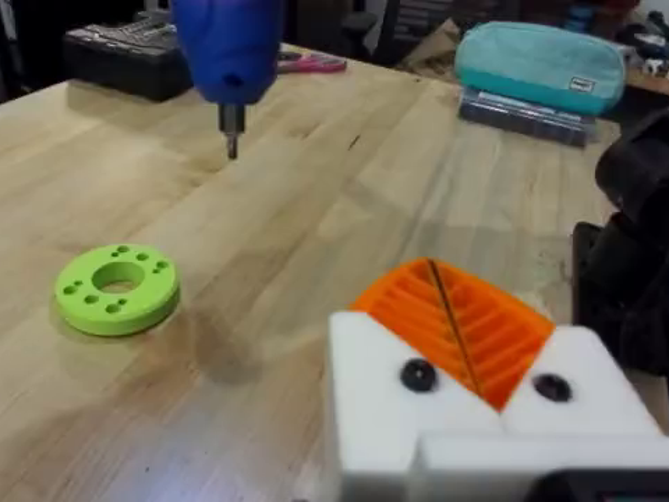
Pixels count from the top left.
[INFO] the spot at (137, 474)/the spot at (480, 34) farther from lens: spot at (480, 34)
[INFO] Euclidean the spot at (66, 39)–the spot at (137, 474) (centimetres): 64.3
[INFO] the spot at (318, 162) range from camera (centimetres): 61.7
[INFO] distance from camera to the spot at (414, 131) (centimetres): 73.2
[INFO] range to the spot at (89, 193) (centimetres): 49.6
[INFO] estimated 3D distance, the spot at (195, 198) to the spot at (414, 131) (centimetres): 35.6
